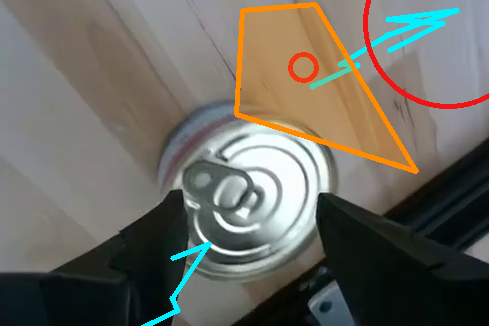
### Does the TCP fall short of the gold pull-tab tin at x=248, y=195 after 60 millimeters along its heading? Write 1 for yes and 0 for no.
0

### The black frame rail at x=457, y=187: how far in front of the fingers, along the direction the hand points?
116 millimeters

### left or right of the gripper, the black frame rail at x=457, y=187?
Right

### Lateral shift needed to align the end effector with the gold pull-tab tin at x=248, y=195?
Left by 1 millimeter

